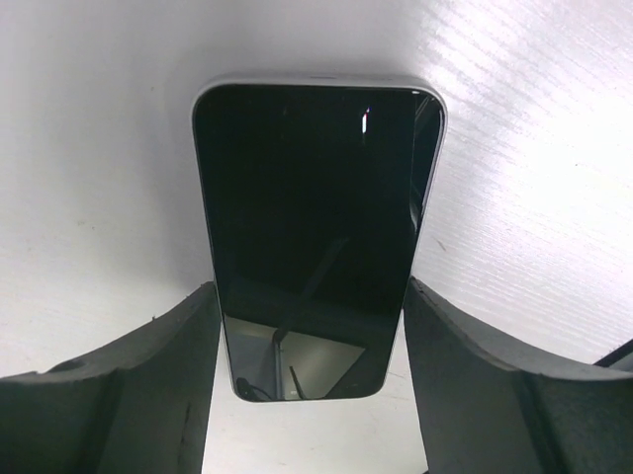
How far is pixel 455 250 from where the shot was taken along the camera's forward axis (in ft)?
0.468

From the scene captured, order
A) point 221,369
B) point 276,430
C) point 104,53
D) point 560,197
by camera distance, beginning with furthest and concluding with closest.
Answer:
point 276,430 > point 221,369 > point 560,197 > point 104,53

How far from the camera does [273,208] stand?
0.388 ft

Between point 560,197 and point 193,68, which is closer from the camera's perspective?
point 193,68

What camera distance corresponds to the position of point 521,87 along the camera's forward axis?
108 mm

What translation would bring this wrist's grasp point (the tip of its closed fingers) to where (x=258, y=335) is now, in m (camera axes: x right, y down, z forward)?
(-0.022, 0.019, 0.001)

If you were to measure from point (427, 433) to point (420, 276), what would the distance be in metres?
0.057

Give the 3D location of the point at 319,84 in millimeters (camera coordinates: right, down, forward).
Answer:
(1, -41, 99)

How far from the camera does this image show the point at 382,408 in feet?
0.674

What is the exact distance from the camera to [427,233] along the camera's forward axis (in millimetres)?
139

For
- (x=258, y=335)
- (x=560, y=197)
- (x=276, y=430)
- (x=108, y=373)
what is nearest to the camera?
(x=108, y=373)

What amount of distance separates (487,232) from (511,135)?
3.6 centimetres

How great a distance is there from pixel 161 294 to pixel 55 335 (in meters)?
0.060

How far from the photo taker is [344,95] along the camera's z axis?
0.100m

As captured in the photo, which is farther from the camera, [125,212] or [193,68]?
[125,212]

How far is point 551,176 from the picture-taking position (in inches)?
4.88

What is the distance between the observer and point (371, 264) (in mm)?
133

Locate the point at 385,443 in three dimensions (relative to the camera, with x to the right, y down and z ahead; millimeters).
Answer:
(40, 121, 229)

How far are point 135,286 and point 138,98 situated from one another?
77mm

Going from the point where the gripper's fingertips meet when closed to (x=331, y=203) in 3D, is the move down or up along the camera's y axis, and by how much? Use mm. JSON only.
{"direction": "up", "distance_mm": 29}

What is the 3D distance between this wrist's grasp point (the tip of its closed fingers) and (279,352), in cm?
3.1

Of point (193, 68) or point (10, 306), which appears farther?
point (10, 306)

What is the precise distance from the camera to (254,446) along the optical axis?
232 millimetres

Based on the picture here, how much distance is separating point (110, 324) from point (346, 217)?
0.118 m

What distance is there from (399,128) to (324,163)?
2.2cm

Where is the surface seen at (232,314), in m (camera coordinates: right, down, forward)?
(-0.032, 0.027, 0.144)

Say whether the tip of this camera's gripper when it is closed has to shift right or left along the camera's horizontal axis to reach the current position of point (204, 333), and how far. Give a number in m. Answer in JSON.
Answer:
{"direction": "left", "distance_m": 0.033}
